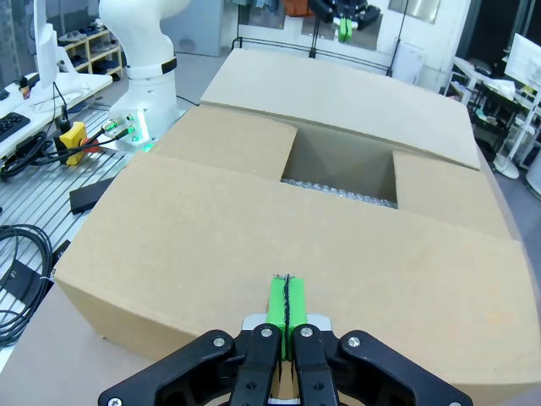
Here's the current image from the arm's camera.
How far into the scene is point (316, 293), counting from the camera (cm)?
17.2 cm
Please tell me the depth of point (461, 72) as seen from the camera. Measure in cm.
261.7 cm
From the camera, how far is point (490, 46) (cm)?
282.3 cm
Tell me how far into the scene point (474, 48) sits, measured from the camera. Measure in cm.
291.3 cm
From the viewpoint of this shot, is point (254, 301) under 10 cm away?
No
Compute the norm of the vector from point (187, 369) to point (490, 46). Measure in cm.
444.9 cm
